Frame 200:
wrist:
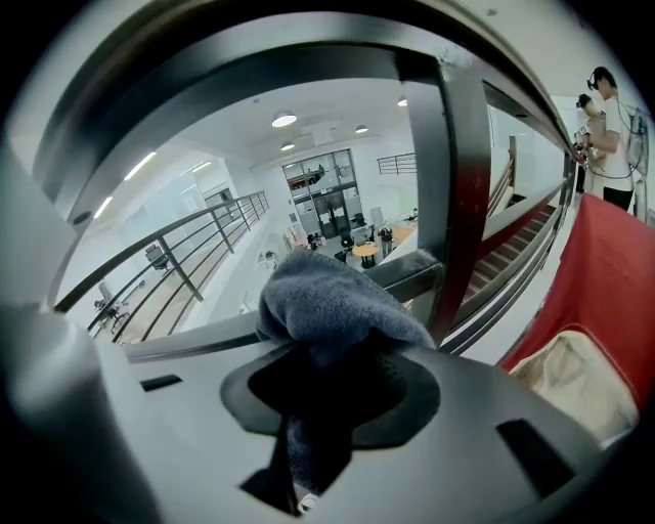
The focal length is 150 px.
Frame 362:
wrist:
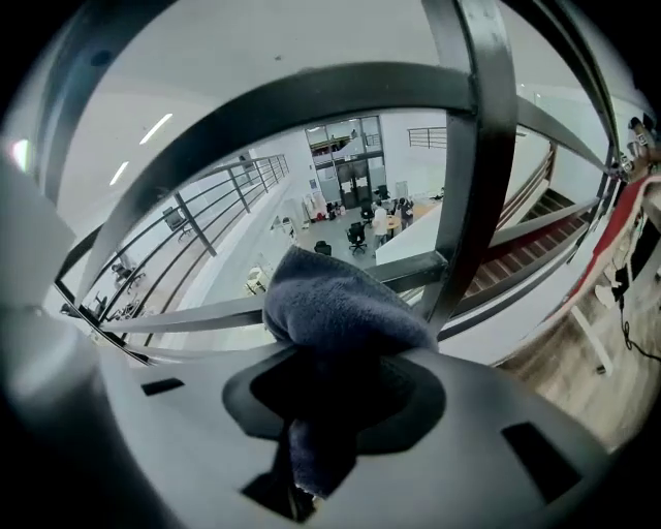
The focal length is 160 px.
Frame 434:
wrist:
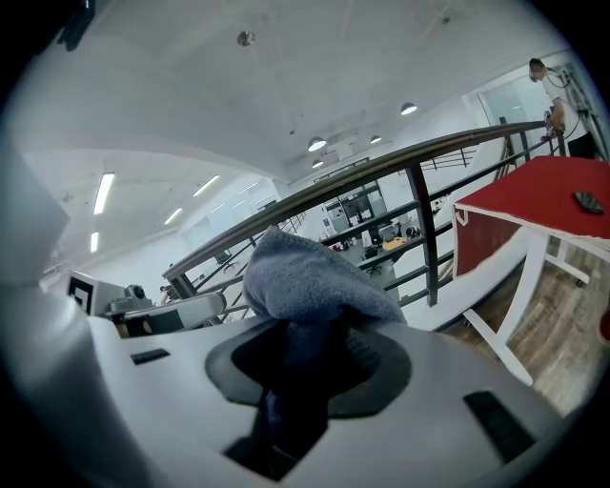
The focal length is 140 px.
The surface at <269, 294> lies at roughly 0.10 m from the camera.
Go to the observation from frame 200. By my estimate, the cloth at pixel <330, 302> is 0.09 m from the camera.
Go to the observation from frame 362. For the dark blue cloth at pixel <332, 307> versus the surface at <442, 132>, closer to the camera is the dark blue cloth at pixel <332, 307>.
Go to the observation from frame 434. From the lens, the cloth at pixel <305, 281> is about 0.09 m away.
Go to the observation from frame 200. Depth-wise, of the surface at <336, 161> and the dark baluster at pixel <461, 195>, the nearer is the dark baluster at pixel <461, 195>.
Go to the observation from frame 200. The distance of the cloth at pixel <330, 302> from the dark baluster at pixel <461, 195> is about 0.15 m.
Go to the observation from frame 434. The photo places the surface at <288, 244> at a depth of 0.10 m.
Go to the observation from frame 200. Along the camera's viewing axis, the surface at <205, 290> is 1.72 m out.
